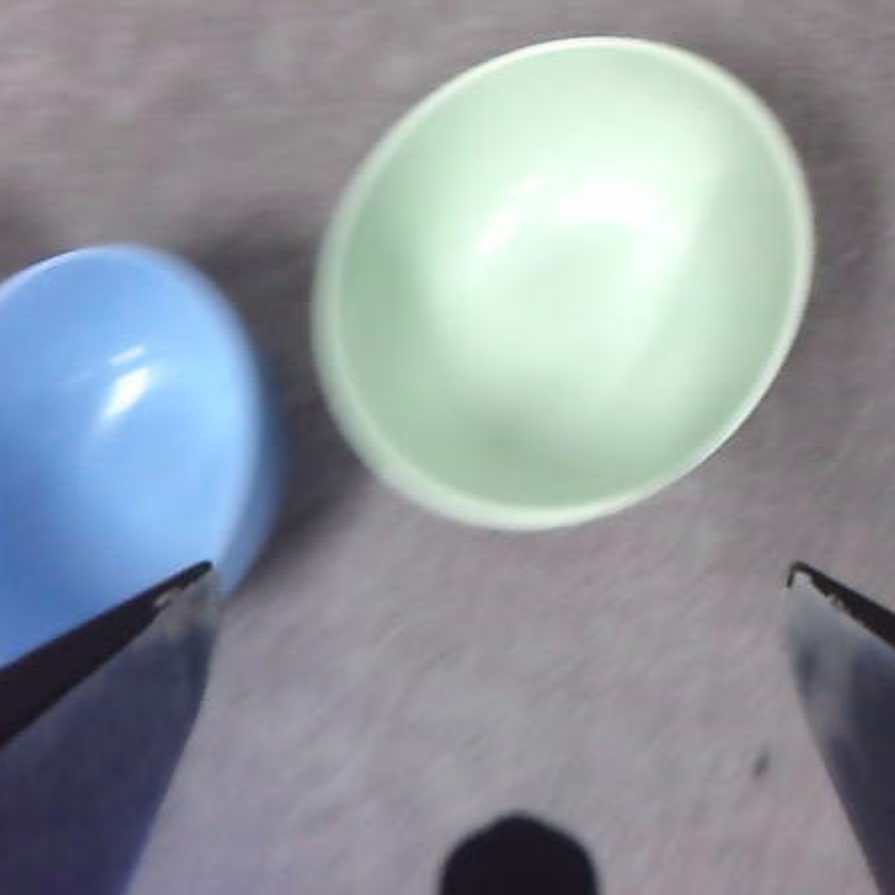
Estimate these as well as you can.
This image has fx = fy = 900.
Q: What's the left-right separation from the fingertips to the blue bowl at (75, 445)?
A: For the blue bowl at (75, 445): 15.9 cm to the left.
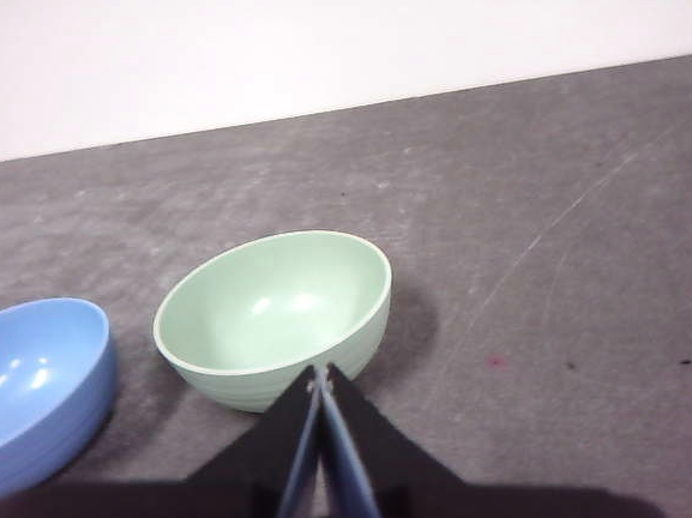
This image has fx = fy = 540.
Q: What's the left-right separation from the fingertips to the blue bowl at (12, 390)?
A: For the blue bowl at (12, 390): 20.0 cm to the left.
